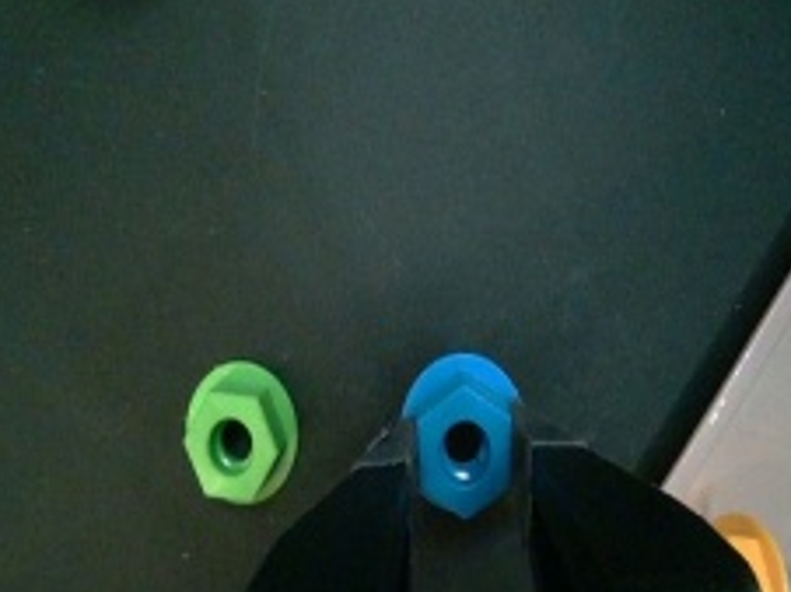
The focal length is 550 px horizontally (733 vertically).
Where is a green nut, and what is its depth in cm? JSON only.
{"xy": [239, 443], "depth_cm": 17.0}
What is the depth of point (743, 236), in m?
0.173
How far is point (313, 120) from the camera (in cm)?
16.5
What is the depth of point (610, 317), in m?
0.173
